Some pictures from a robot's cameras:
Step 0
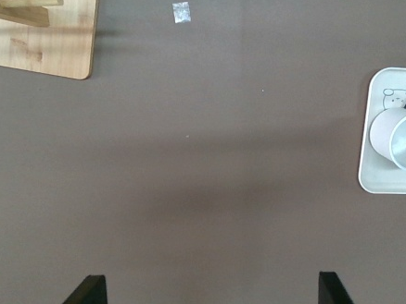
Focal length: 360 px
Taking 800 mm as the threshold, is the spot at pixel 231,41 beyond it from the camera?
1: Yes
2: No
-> 2: No
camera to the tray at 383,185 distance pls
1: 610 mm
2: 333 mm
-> 1: 610 mm
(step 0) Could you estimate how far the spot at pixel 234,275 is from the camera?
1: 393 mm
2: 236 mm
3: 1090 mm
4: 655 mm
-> 4: 655 mm
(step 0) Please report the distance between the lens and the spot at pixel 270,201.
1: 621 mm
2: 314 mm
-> 1: 621 mm
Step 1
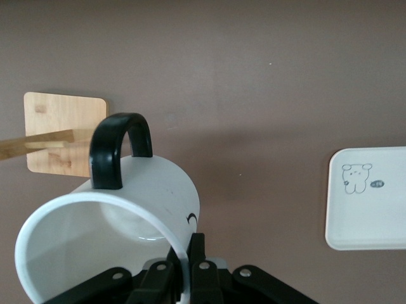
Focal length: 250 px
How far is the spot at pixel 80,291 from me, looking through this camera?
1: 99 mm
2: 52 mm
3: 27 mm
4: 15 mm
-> 1: 99 mm
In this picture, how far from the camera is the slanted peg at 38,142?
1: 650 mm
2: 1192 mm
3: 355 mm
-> 3: 355 mm
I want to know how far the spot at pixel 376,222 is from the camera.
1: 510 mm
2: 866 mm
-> 1: 510 mm
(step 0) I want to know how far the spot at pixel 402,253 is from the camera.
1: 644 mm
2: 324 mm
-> 1: 644 mm
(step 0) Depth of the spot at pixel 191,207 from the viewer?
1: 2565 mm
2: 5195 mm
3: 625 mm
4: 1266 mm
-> 3: 625 mm
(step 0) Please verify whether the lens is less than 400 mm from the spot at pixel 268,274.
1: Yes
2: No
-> 2: No
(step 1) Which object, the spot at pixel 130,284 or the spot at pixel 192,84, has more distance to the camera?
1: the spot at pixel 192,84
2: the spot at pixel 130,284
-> 1: the spot at pixel 192,84
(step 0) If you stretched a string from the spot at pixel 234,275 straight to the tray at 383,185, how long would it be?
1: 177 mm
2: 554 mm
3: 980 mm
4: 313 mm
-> 4: 313 mm
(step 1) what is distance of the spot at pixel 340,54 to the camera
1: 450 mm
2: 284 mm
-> 1: 450 mm
